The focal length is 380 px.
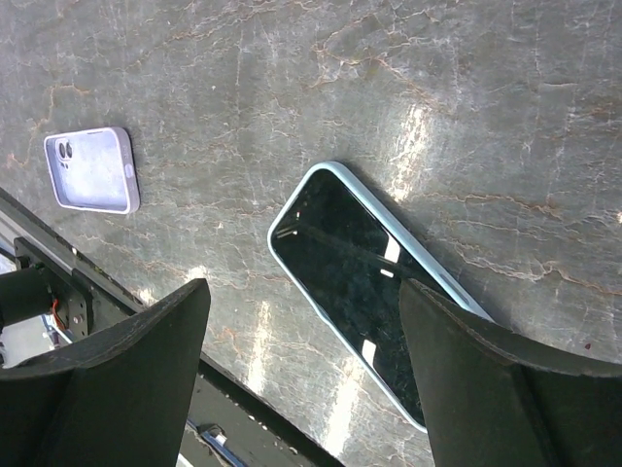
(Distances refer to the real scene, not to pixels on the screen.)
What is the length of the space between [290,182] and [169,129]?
0.122 m

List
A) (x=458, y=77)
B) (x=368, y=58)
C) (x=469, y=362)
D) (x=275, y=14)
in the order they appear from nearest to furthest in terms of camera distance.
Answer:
1. (x=469, y=362)
2. (x=458, y=77)
3. (x=368, y=58)
4. (x=275, y=14)

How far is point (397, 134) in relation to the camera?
0.191 meters

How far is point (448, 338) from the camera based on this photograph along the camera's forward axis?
0.318 feet

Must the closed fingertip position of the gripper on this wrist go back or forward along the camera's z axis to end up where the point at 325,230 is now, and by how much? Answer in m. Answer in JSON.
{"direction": "forward", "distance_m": 0.066}

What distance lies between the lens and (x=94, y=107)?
13.77 inches

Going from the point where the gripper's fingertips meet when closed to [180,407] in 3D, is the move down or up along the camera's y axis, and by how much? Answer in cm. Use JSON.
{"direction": "down", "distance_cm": 3.1}

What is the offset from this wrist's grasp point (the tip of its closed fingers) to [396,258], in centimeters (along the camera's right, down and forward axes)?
(4.6, -0.9, 4.5)

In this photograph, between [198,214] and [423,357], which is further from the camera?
[198,214]

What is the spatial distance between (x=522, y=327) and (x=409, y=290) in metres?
0.081

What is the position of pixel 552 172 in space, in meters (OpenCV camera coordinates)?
(0.101, -0.026, 0.156)

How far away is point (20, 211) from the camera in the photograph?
1.709ft

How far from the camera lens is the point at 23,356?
64.2 cm

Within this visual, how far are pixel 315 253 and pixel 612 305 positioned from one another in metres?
0.140

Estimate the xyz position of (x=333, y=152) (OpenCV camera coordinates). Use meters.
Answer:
(0.014, -0.046, 0.215)

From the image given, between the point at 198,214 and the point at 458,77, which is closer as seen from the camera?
the point at 458,77

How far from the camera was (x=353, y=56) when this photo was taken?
0.641 ft

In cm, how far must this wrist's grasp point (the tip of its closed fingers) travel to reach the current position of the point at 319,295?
8.0

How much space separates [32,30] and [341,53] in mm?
373

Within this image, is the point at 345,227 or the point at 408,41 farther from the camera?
the point at 345,227

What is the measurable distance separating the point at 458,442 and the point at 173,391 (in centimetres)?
7.7

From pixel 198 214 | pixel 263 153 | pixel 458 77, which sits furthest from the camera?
pixel 198 214

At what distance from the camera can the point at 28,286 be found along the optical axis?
0.455 metres

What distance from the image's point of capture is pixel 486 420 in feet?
0.254

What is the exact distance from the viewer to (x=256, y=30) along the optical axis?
227 millimetres

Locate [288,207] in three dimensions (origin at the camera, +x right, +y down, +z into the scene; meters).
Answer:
(-0.012, -0.016, 0.227)

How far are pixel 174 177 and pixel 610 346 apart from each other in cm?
29.0
